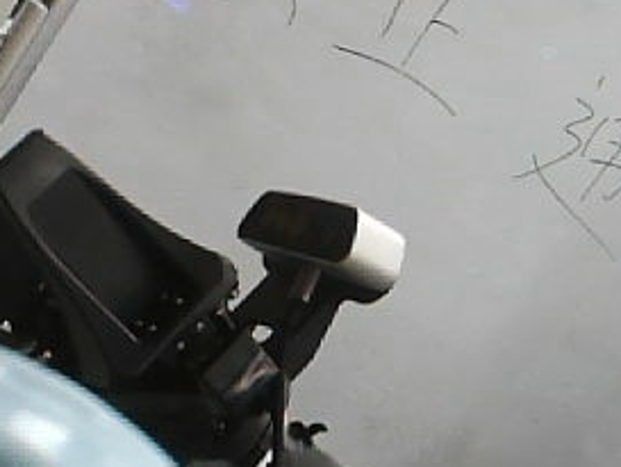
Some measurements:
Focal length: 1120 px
<question>Would you say the point at (224, 374) sits under 30 inches away from the camera?</question>
<answer>Yes.</answer>
<question>In terms of distance to the camera, which is greater: the point at (228, 402) or the point at (494, 156)?</question>
<answer>The point at (494, 156).</answer>
<question>How far into the scene is the point at (35, 117), counting from the camera in inches?</question>
<answer>About 39.2 inches.</answer>
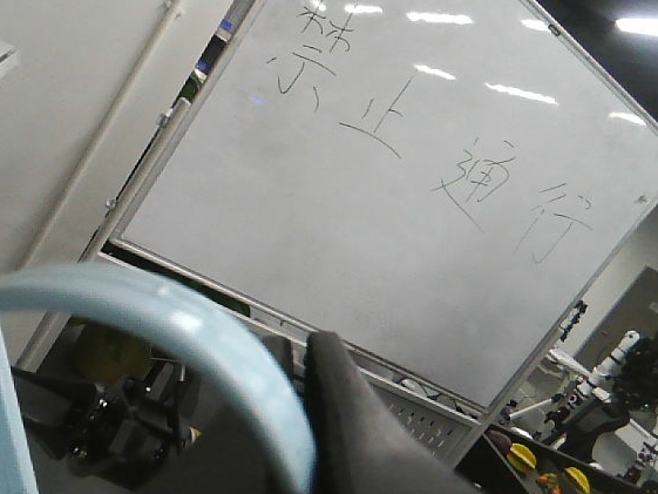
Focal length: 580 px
<question>Would you say the point at (465, 329) sits under 90 inches away from the camera?</question>
<answer>Yes.</answer>
<question>How far into the scene is the whiteboard at (407, 182), counting from the camera in inches?</question>
<answer>About 44.9 inches.</answer>
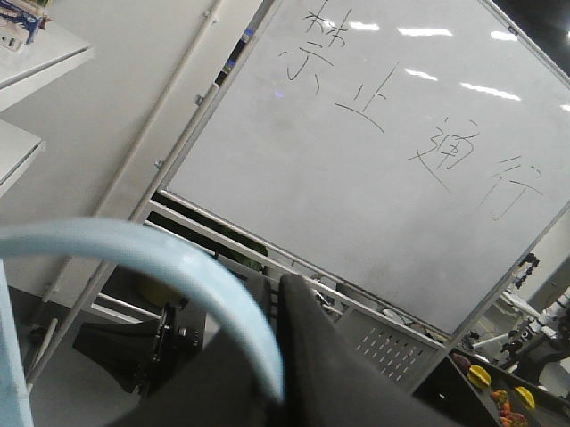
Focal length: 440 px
<question>Would you say the point at (337, 215) sits under 80 inches away from the camera?</question>
<answer>Yes.</answer>
<question>How far into the scene is the pale blue handle at (179, 258), counting from the camera in inches?</question>
<answer>About 2.9 inches.</answer>
